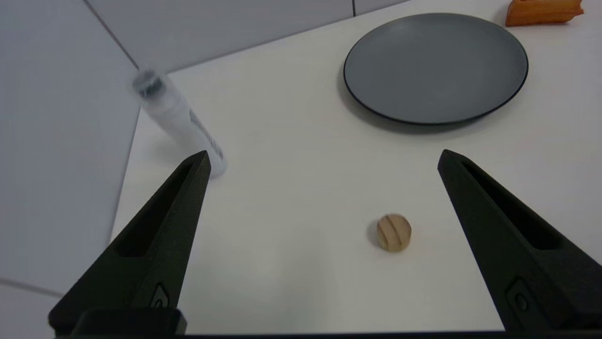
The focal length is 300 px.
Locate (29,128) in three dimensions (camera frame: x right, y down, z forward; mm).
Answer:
(-282, -46, 307)

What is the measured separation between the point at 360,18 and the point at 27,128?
1.624 feet

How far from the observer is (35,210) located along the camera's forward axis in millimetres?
294

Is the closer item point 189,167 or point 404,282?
point 189,167

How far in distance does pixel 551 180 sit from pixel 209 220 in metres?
0.367

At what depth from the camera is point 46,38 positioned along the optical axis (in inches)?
13.90

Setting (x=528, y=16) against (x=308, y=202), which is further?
(x=528, y=16)

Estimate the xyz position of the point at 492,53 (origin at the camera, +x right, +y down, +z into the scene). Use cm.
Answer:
(24.6, -15.8, 39.6)

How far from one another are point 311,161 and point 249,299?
17.1cm

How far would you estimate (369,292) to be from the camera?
0.908 ft

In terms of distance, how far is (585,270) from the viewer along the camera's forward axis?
0.068m

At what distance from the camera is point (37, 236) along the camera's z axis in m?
0.290

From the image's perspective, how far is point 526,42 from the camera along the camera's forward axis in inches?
16.28

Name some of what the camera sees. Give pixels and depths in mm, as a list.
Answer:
- small wooden disc (394, 232): 282 mm

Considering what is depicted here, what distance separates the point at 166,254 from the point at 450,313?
25.5 centimetres

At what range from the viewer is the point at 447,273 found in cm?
27.2

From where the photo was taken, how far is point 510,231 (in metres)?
0.079

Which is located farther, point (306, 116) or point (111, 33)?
point (111, 33)
